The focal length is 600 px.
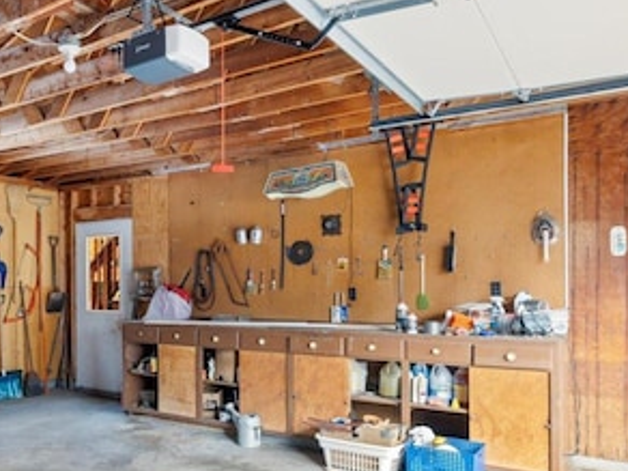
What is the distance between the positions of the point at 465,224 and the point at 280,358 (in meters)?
1.88

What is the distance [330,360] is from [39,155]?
372 centimetres

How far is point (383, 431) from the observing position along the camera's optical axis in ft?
14.7

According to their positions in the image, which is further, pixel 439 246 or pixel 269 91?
pixel 439 246

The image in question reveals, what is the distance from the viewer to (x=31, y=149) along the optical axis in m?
5.88

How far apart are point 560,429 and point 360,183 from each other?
8.49 feet

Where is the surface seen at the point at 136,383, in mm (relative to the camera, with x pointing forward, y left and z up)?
(6063, 1892, -1578)

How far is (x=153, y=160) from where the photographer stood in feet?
21.3

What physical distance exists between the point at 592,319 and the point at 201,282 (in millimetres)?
3577

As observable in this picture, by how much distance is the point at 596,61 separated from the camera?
3660mm

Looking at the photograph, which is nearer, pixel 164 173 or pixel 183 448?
pixel 183 448

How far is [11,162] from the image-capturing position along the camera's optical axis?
20.9 feet

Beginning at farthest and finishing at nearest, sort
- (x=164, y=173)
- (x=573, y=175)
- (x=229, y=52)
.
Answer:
(x=164, y=173)
(x=573, y=175)
(x=229, y=52)

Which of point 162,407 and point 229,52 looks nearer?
point 229,52

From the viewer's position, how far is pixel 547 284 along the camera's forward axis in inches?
197

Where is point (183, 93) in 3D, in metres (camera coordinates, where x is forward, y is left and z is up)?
(4.70, 1.04, 1.10)

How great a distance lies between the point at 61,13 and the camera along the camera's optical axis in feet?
11.2

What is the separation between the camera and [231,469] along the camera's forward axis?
4.28m

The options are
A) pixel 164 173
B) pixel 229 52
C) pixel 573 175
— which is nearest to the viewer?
pixel 229 52

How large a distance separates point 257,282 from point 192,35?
11.8ft

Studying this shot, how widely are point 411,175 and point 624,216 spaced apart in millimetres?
1553

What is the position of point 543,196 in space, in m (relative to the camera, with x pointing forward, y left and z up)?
(5.08, -1.66, 0.27)

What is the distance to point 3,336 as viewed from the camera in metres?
6.71
